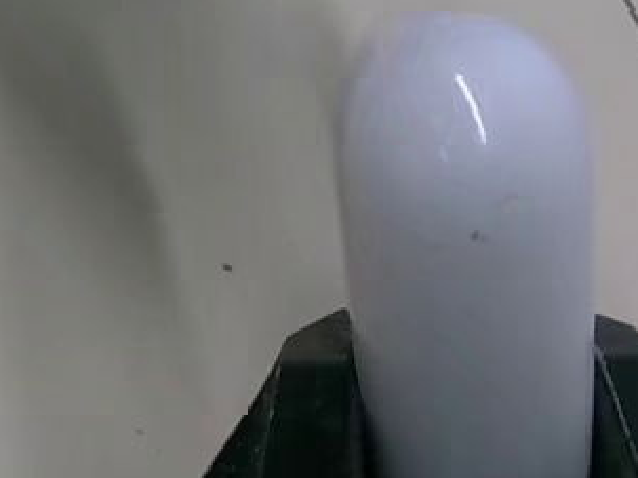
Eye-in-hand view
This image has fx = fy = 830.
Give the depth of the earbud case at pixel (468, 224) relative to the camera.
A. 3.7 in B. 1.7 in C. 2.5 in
C
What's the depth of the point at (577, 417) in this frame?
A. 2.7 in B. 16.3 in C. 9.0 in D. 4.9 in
A
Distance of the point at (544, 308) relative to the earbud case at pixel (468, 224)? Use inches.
0.4 in
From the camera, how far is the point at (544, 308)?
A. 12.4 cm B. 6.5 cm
B
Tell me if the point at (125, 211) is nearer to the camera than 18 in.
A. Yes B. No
A
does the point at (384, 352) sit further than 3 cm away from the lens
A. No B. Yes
B
